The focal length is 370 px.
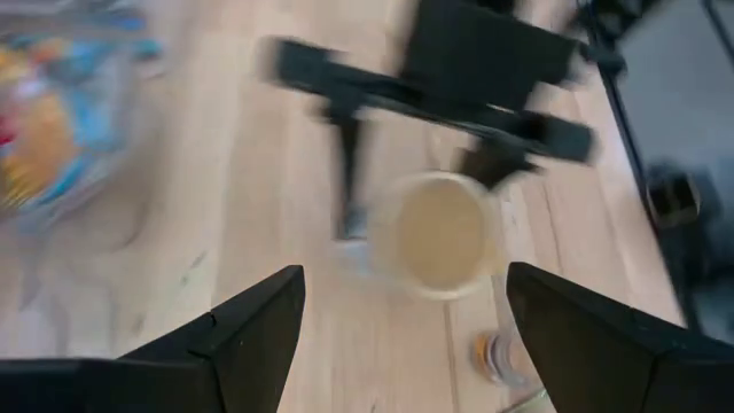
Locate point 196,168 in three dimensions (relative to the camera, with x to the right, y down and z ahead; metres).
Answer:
(-0.154, -0.038, 0.328)

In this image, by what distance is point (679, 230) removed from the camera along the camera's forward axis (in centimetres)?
37.8

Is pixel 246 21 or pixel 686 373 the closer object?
pixel 686 373

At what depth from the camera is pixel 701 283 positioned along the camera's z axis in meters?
0.36

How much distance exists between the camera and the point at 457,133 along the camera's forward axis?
0.39m

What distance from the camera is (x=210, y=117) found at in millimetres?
349

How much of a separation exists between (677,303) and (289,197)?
38.6 cm

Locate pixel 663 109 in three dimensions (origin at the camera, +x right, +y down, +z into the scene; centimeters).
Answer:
(35.5, -12.2, 44.5)

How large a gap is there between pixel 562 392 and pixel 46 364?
0.296 ft

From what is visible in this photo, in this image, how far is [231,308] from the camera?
0.08 m

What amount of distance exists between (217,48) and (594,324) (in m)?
0.41

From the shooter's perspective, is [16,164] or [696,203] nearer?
[16,164]

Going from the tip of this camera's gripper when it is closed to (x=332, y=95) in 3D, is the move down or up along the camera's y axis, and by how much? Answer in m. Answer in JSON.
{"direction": "up", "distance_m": 0.075}

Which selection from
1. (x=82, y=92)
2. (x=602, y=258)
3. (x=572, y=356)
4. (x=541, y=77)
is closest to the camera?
(x=572, y=356)

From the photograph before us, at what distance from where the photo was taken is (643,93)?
1.480ft

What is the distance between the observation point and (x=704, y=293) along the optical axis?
36.3 cm

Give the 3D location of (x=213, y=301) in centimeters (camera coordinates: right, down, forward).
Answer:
(-12.3, 7.1, 29.0)

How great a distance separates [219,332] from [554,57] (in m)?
0.15

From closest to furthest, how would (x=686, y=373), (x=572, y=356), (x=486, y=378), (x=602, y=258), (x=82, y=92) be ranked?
1. (x=686, y=373)
2. (x=572, y=356)
3. (x=82, y=92)
4. (x=486, y=378)
5. (x=602, y=258)

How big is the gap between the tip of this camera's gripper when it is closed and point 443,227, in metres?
0.06

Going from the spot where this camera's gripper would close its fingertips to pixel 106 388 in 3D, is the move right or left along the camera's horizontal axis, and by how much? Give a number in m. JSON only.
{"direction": "left", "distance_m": 0.038}

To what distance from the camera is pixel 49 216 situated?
0.931 ft

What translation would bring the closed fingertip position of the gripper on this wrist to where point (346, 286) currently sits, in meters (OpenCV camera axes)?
(-0.030, 0.045, 0.203)

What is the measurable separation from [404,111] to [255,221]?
0.18m

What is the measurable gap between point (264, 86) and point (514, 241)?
11.37 inches

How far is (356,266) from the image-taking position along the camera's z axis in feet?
1.05

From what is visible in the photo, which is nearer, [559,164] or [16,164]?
[16,164]
